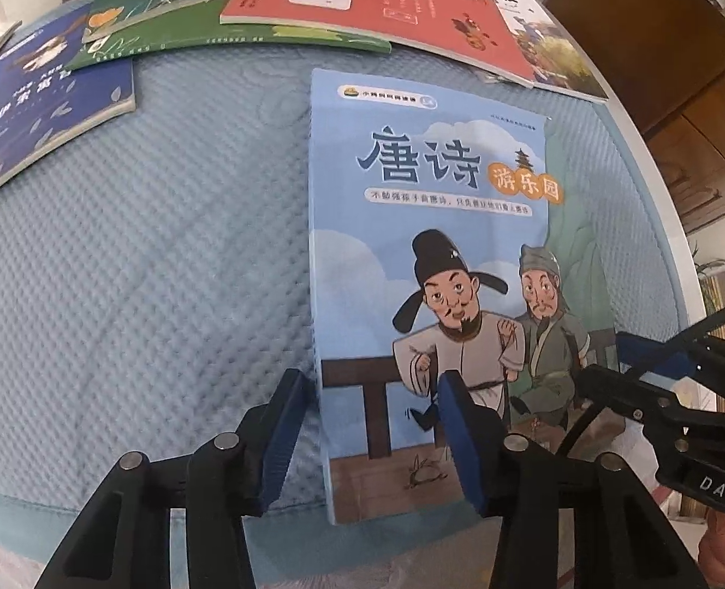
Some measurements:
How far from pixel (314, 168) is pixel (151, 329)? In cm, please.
10 cm

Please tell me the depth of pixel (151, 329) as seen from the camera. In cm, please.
11 cm

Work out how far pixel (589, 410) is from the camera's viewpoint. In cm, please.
14 cm

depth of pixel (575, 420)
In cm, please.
14 cm

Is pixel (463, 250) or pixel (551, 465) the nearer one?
pixel (551, 465)

